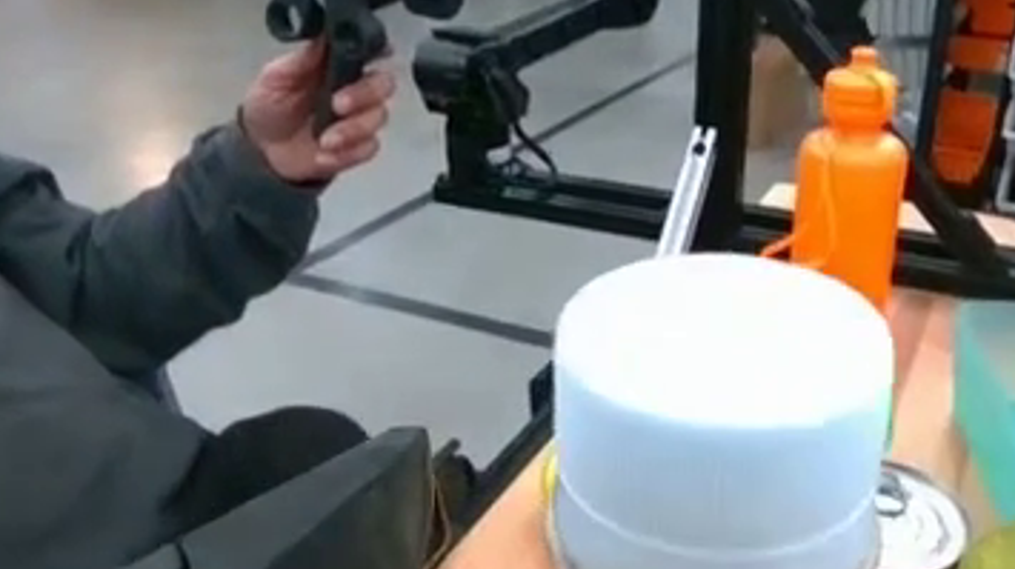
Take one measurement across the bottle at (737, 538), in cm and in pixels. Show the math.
Physical size ~ 3.1 cm
Opposite edges: (553, 534), (876, 541)
Apparent size = sqrt((876 - 553)**2 + (541 - 534)**2) = 323 px
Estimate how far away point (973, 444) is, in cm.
52.2
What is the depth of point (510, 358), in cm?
210.8
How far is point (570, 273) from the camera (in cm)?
250.1
